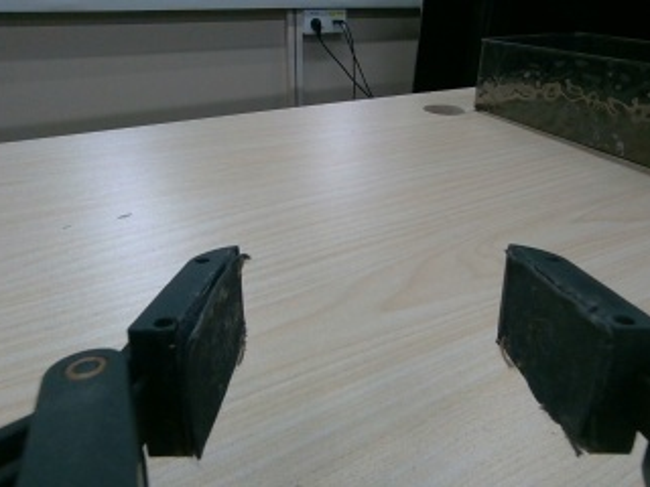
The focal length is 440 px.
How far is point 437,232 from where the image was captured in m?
0.273

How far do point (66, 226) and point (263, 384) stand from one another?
0.596ft

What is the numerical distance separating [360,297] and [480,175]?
197 millimetres

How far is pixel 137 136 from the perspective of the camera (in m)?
0.414

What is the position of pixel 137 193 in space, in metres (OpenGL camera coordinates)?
(-0.132, 0.035, -0.312)

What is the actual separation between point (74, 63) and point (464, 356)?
144.4 cm

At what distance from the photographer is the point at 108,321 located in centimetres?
19.9

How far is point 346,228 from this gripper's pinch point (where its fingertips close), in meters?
0.164

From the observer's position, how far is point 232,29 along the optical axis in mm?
1426

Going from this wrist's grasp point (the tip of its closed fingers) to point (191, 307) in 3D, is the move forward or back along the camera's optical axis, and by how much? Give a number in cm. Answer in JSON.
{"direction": "back", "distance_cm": 3.9}

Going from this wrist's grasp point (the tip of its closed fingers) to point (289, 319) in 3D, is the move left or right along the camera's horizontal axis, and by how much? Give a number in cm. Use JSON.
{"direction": "left", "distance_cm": 3.0}

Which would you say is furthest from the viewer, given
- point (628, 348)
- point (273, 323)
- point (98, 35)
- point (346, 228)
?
point (98, 35)

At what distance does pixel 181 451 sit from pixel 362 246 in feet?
0.636

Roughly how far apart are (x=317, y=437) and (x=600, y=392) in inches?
4.10

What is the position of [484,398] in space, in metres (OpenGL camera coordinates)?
(0.060, -0.059, -0.164)

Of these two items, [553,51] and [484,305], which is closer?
[484,305]

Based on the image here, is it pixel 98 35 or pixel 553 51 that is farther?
pixel 98 35

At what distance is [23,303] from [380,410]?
0.569 ft

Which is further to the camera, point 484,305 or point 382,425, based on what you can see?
point 484,305

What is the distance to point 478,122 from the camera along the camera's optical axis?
49.4 centimetres

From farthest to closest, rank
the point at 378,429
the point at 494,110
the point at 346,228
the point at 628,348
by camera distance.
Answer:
the point at 494,110
the point at 346,228
the point at 378,429
the point at 628,348

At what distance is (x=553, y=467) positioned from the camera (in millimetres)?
141

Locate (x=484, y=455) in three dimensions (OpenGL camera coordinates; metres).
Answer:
(0.053, -0.071, -0.144)

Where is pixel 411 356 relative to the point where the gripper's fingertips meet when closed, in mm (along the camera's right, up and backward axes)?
(22, -41, -70)

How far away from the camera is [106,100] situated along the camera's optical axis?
4.417ft

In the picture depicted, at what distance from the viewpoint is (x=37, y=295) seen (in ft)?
0.705

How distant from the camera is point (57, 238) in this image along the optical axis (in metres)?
0.260
